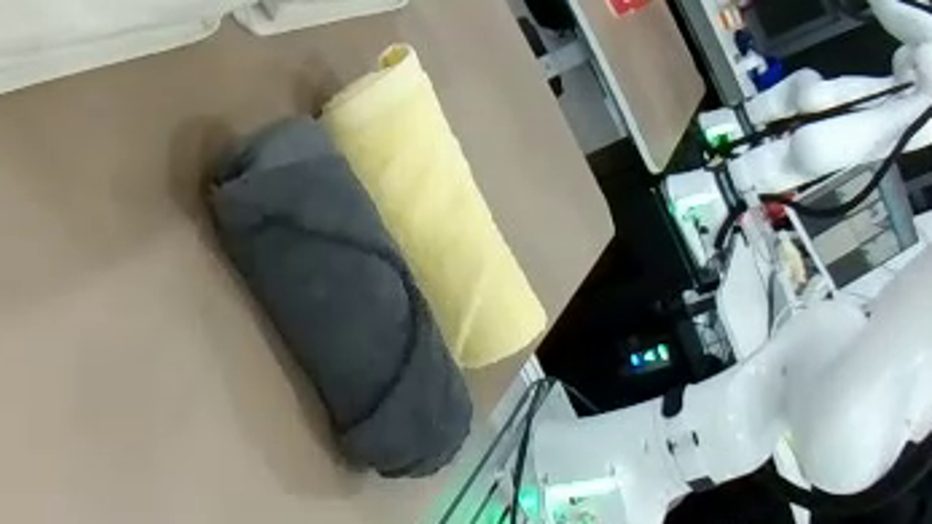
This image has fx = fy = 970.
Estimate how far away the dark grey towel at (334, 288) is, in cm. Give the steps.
Actual size ≈ 20.5 cm
Edges: (250, 140), (438, 469)
Apparent size = √((438 − 250)² + (469 − 140)²) = 379 px
Depth = focal length × actual size / apparent size = 970 × 20.5 / 379 = 52.5 cm
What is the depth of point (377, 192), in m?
0.635
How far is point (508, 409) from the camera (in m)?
1.076
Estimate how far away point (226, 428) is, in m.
0.484
